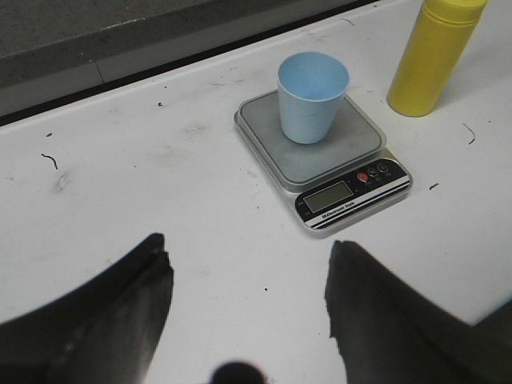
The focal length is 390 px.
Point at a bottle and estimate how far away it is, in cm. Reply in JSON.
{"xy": [445, 24], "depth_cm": 42.6}
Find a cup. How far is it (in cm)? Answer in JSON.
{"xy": [312, 78], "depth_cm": 44.9}
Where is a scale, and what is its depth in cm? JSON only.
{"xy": [337, 180], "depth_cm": 45.1}
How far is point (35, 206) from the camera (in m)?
0.453
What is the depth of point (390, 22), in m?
0.671
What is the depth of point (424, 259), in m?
0.418
